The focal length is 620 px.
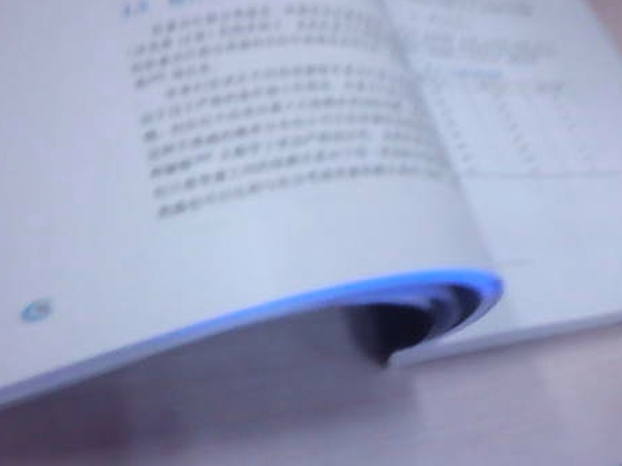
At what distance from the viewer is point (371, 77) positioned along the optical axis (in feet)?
0.59

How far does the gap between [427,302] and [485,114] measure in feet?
0.47

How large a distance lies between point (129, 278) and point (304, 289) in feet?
0.13

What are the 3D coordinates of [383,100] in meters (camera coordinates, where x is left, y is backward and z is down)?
(-0.021, -0.177, -0.038)

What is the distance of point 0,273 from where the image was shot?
0.491 feet

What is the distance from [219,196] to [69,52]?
0.07 meters

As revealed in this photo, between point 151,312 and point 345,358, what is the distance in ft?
0.28

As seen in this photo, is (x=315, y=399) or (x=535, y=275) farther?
(x=535, y=275)

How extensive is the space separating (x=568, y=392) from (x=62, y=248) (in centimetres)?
17.5

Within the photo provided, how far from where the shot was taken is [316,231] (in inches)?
5.66

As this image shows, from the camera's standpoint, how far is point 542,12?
344 millimetres

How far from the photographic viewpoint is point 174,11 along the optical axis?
0.575 ft

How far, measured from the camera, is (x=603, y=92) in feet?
1.05

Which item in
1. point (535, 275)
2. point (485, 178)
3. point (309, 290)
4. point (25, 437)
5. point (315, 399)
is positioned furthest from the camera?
point (485, 178)

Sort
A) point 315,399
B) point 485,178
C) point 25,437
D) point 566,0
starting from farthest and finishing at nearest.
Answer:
point 566,0, point 485,178, point 315,399, point 25,437

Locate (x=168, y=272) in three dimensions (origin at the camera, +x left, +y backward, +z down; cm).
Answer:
(3.1, -13.8, 0.9)

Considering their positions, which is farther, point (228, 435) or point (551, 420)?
point (551, 420)

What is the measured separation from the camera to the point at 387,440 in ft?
0.62

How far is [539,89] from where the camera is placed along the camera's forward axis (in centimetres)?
30.2

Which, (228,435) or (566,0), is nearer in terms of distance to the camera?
(228,435)

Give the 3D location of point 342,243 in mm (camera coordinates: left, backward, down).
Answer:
(-7, -144, 3)

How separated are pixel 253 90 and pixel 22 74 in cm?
6.3

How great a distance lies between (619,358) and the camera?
9.22 inches
